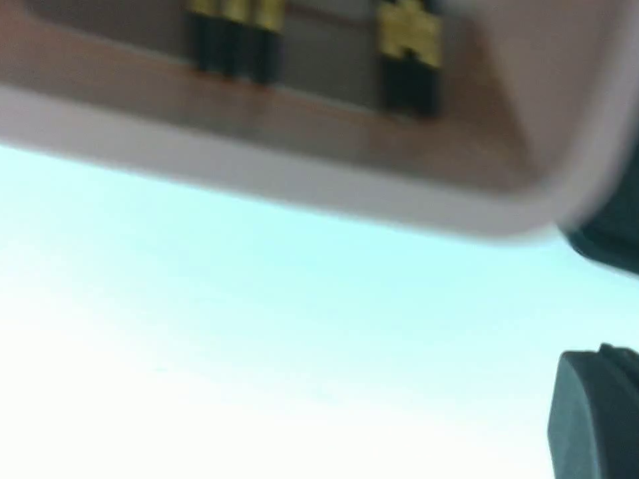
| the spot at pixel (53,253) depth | 9.6in. |
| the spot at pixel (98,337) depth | 9.8in. |
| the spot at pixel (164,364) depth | 10.0in. |
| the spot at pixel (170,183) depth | 9.7in. |
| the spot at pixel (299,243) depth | 10.1in. |
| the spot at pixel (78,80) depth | 7.4in. |
